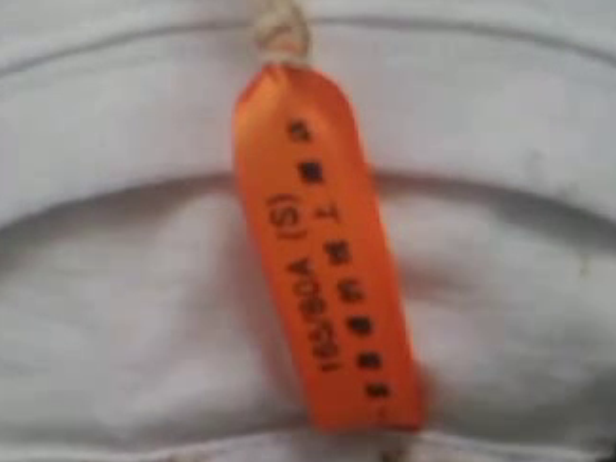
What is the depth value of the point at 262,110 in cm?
10.8 centimetres
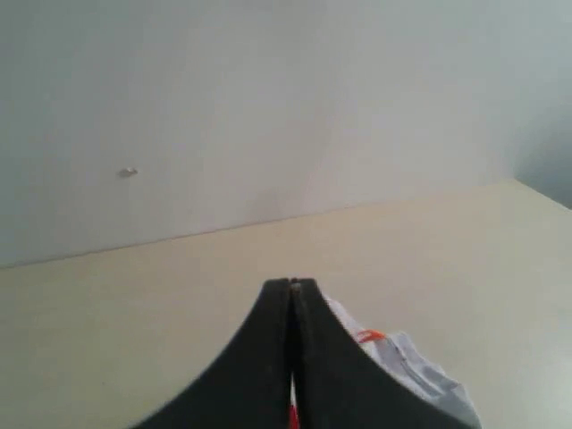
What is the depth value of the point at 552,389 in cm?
52.5 centimetres
